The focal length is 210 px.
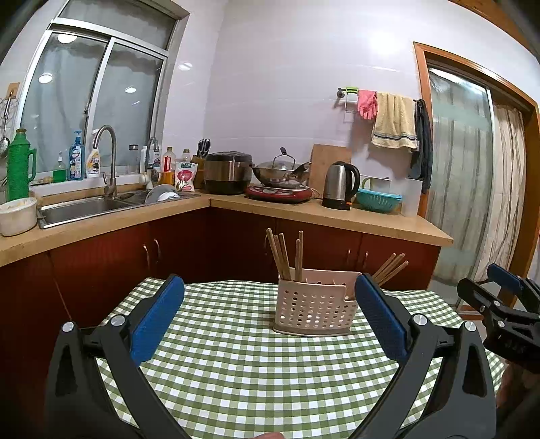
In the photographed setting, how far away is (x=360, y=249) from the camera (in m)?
0.774

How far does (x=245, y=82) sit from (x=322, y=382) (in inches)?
70.55

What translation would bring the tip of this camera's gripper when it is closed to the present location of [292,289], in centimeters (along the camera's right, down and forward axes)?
(4.4, 10.6, 26.0)

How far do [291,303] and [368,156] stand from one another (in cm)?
112.9

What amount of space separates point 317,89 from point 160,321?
4.974 feet

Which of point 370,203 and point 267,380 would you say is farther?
point 370,203

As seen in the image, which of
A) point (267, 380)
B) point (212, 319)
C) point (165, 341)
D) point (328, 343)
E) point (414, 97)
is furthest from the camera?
point (414, 97)

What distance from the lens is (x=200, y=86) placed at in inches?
56.82

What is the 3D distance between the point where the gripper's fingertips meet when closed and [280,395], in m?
0.295

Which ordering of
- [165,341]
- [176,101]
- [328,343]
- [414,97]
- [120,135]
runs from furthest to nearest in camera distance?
[176,101] → [120,135] → [414,97] → [328,343] → [165,341]

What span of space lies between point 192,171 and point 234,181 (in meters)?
0.300

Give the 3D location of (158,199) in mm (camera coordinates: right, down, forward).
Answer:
(-547, -94, 918)

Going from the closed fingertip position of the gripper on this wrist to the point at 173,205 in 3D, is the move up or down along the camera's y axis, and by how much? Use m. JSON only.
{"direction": "up", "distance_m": 0.086}

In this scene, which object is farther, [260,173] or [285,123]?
[285,123]

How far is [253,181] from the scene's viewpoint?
4.275ft

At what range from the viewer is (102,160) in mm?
894

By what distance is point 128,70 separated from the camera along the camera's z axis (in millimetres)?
944

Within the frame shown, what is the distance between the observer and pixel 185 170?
3.855ft

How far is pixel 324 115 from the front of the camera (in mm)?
1239

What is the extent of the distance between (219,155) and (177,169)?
31.2 cm

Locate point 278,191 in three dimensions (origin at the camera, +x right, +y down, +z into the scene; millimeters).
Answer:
(39, -132, 1012)

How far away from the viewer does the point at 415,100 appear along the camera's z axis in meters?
0.923

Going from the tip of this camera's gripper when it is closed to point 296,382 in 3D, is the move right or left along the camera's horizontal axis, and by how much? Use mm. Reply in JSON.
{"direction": "right", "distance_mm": 48}

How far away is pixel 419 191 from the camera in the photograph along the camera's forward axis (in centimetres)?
90.2

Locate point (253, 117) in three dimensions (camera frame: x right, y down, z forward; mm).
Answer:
(-124, -752, 1430)

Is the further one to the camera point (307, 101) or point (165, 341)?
point (307, 101)

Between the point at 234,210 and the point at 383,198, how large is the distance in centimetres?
74.4
